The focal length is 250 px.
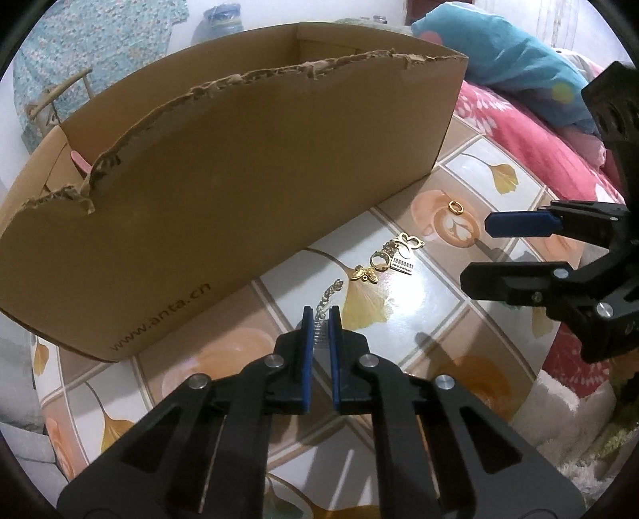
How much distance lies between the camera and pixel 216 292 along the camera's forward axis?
0.123 m

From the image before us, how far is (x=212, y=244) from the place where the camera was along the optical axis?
96mm

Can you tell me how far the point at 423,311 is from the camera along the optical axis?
0.419 feet

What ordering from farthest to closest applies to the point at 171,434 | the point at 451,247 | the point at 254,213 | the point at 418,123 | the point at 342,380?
the point at 451,247 > the point at 418,123 > the point at 254,213 > the point at 342,380 > the point at 171,434

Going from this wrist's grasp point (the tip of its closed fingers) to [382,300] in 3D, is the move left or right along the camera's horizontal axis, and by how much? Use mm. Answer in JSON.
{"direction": "right", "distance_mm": 34}

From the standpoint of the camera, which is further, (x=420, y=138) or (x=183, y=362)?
(x=420, y=138)

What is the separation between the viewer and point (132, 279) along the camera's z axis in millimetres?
76

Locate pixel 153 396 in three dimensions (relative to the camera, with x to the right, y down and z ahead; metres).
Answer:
(-0.095, 0.081, 0.098)

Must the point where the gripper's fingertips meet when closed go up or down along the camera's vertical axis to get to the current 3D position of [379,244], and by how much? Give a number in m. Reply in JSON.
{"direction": "up", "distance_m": 0.041}

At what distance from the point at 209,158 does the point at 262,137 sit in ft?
0.062

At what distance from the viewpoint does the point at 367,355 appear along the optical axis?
0.260 ft

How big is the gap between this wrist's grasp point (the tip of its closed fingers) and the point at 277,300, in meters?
0.026

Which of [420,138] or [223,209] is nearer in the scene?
[223,209]

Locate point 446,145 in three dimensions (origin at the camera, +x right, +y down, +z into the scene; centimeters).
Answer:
(13.3, -11.5, 21.9)

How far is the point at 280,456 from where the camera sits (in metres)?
0.087

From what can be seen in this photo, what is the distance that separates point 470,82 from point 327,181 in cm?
47.8

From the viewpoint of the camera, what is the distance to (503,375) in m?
0.102

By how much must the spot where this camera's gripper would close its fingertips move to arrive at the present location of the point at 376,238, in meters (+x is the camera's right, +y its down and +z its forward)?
(0.036, -0.045, 0.024)

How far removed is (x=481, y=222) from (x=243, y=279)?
0.177 m

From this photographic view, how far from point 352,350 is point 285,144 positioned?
79mm

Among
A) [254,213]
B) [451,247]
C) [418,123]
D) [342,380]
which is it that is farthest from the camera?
[451,247]

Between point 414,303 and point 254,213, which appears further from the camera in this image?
point 414,303

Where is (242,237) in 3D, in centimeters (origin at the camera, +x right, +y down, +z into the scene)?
(-3.5, -0.8, 10.5)

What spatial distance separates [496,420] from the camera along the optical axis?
1.72 inches

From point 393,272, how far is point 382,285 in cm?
1.2

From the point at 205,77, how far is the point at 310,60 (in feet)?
0.406

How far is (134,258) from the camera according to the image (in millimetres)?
71
